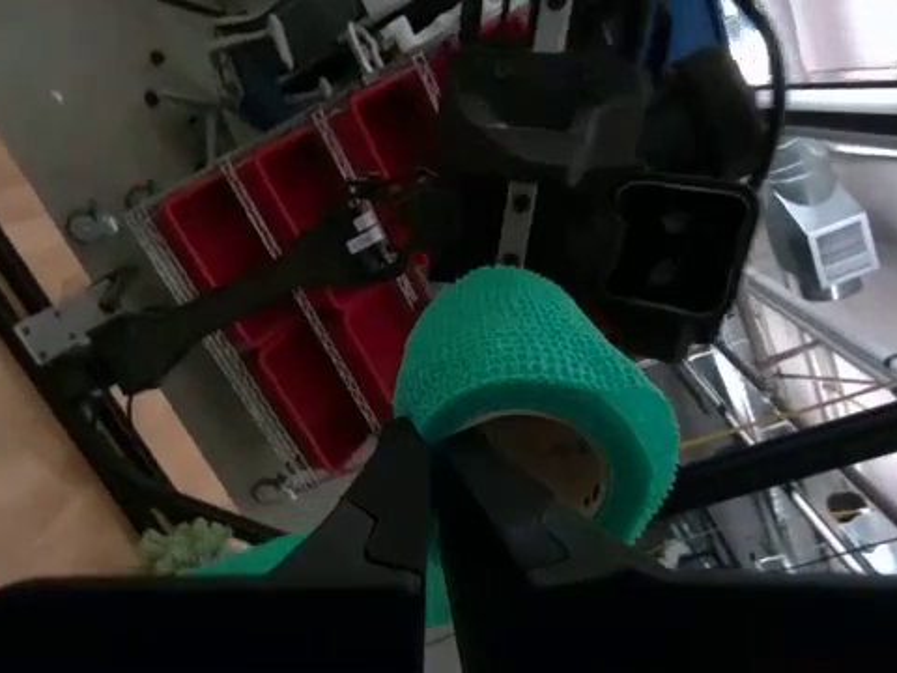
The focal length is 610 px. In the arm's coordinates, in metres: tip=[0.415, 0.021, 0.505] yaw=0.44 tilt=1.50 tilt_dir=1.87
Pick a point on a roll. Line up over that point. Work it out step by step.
Roll: pixel (535, 376)
Going straight down, the gripper lands at: (425, 447)
Error right in the picture ≈ -0.009 m (measured parallel to the ground, though from here the point appears right of the landing spot)
Error up in the picture ≈ -0.005 m (measured parallel to the ground, though from here the point appears above the landing spot)
Picture right, in the arm's axes = (cos(yaw), sin(yaw)) = (cos(0.44), sin(0.44)) = (0.905, 0.426)
Picture up, in the arm's axes = (-sin(yaw), cos(yaw)) = (-0.426, 0.905)
Move = error right * picture right + error up * picture up = -0.009 * (0.905, 0.426) + (-0.005) * (-0.426, 0.905) = (-0.006, -0.008) m
Goal = tip + move = (0.415, 0.021) + (-0.006, -0.008) = (0.409, 0.013) m
Distance to move = sqrt((-0.006)^2 + (-0.008)^2) = 0.010 m
Already lined up (within 0.02 m)? 0.010 < 0.02, so yes
